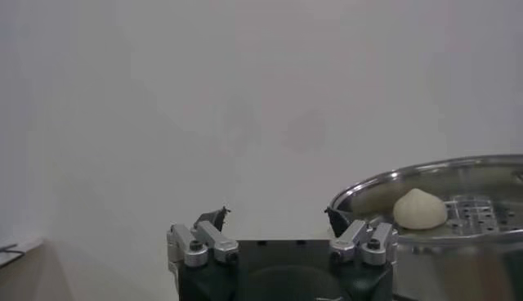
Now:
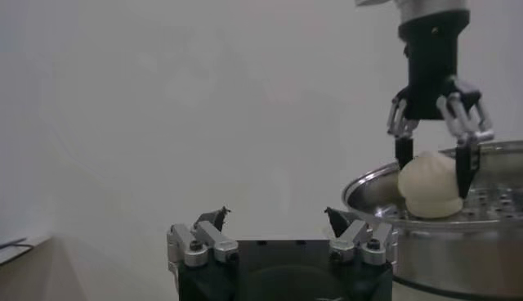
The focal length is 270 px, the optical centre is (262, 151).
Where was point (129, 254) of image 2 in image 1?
[121, 261]
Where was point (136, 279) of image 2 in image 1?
[127, 285]
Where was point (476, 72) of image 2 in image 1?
[462, 85]
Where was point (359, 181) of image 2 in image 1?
[347, 193]
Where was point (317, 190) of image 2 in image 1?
[308, 199]
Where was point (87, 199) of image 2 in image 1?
[80, 205]
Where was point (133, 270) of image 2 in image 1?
[125, 276]
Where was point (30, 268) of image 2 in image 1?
[20, 275]
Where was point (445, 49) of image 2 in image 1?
moved
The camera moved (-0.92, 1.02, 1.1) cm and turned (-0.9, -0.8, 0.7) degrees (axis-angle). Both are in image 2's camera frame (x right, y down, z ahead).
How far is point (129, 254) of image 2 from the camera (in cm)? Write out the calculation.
Same point in image 1: (121, 261)
Lens distortion: small
Without the rotation = (121, 261) rotated by (0.9, 0.8, -0.7) degrees = (128, 257)
Parallax in y = 257 - 254 = 3 px, too small to triangulate
Depth by eye ≈ 63.8 cm
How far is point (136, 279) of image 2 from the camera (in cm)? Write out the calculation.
Same point in image 1: (127, 285)
Lens distortion: small
Without the rotation = (127, 285) rotated by (0.9, 0.8, -0.7) degrees = (134, 280)
Parallax in x = 134 - 136 = -2 px, too small to triangulate
Depth by eye ≈ 64.7 cm
